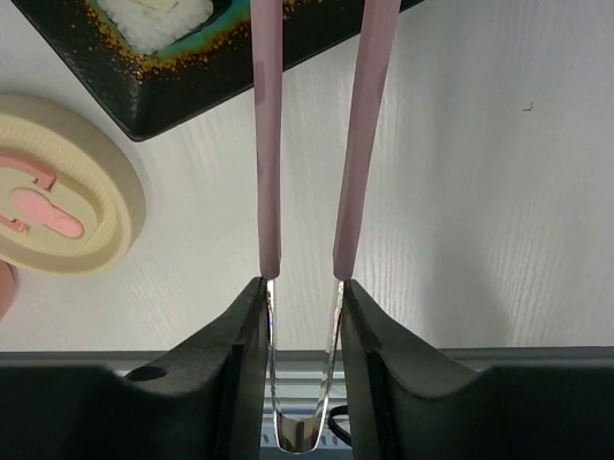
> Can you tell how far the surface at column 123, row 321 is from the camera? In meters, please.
About 0.344 m from the camera.
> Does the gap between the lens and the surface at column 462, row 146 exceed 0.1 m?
yes
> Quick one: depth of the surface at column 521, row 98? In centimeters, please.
That's 20.9 cm.
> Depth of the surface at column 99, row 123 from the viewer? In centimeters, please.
The camera is 23.6 cm from the surface at column 99, row 123.
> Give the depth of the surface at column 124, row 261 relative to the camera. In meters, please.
The surface at column 124, row 261 sits about 0.302 m away.
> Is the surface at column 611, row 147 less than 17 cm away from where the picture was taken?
no
